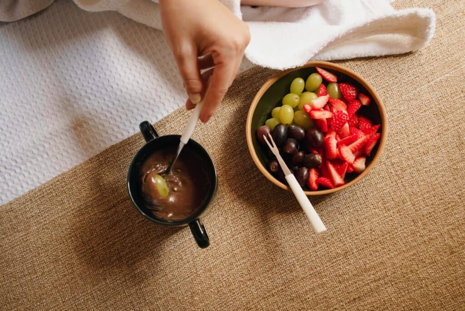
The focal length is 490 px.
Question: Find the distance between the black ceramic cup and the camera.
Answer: 56.6 centimeters

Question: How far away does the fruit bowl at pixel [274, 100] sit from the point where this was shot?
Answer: 63.2 centimeters

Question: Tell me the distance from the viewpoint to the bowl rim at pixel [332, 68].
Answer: 60.6 centimeters

